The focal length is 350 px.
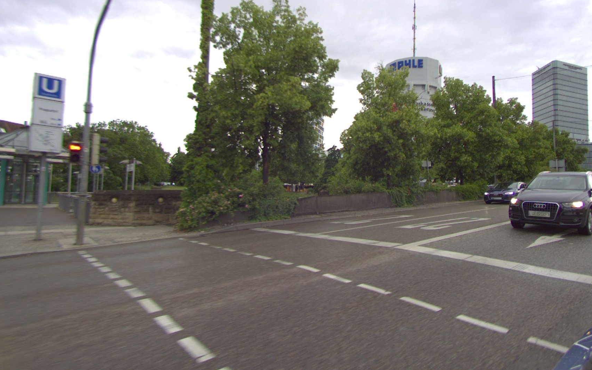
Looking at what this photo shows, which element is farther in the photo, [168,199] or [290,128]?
[168,199]

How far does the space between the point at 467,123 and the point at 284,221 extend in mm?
19995

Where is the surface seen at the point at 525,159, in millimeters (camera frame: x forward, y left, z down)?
(30454, -20707, -2189)

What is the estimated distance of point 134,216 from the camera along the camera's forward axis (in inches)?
588

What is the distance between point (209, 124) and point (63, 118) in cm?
468

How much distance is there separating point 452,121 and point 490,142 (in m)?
3.26

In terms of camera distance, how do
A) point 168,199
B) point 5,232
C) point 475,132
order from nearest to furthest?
point 5,232 < point 168,199 < point 475,132

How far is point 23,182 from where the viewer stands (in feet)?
85.2

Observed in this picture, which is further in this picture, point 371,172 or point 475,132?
point 475,132

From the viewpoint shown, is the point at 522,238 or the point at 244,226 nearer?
the point at 522,238

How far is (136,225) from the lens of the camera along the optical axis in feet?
49.0

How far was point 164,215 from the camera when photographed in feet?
51.4

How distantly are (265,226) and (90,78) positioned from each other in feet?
22.6

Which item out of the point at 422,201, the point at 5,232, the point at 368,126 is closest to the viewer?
the point at 5,232

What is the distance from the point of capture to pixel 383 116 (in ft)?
60.6

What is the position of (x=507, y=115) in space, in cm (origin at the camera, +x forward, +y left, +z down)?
(3390, -2123, -674)

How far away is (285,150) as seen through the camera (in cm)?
1656

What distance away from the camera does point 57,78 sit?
10550 mm

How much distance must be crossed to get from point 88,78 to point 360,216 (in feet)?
35.8

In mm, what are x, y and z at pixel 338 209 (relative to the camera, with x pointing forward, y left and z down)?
(16082, -1999, 1116)

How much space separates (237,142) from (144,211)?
4953 millimetres

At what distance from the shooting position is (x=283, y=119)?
49.8ft

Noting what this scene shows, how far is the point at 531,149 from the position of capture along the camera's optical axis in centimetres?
3141
